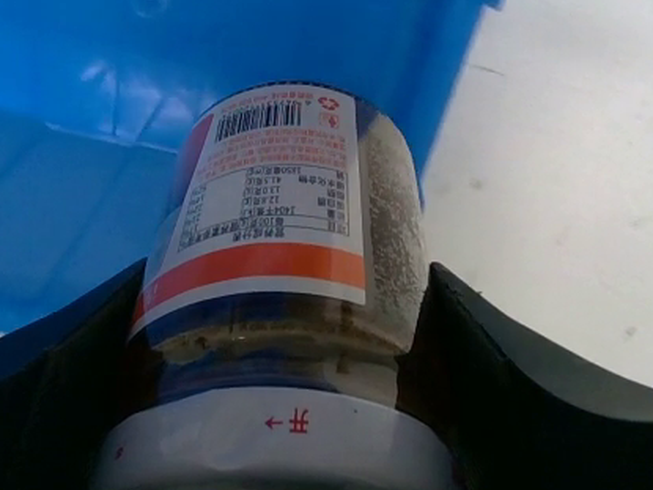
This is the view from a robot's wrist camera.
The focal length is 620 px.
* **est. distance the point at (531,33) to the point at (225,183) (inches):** 6.8
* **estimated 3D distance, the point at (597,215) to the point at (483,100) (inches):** 3.2
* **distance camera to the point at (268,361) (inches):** 3.4
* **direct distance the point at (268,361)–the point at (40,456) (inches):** 1.4
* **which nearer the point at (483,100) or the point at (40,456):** point at (40,456)
